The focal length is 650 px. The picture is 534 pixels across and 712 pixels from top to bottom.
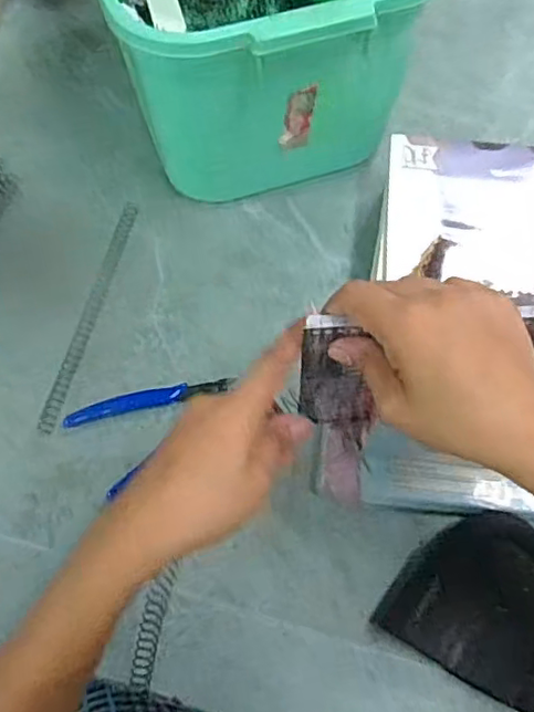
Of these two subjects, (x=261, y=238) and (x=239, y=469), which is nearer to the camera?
(x=239, y=469)

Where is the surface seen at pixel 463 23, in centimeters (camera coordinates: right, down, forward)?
(21.4, -36.0, 69.8)

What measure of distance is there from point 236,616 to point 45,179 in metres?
0.402

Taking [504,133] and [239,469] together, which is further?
[504,133]

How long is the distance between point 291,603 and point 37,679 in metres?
0.196

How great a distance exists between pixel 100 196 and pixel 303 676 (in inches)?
16.48

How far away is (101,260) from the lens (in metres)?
0.551

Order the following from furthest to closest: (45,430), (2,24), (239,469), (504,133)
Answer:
(2,24)
(504,133)
(45,430)
(239,469)

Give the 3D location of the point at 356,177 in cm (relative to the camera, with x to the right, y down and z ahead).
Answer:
(8.2, -16.1, 58.6)

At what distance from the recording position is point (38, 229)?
0.564 meters

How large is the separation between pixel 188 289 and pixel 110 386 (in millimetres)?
101

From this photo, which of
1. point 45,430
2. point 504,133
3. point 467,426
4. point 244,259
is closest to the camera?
point 467,426

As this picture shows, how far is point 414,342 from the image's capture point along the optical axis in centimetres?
28.4

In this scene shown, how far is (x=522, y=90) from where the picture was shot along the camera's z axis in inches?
25.31

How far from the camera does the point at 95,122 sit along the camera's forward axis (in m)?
0.610

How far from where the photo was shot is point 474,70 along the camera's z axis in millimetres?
659

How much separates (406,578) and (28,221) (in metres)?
0.421

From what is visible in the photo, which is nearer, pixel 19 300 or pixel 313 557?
pixel 313 557

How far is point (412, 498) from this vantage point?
455 millimetres

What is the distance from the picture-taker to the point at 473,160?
520 mm

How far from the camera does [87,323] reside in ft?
1.730

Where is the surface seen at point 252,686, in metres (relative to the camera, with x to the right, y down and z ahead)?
(-0.009, 0.213, 0.424)

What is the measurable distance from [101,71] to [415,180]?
0.341 meters
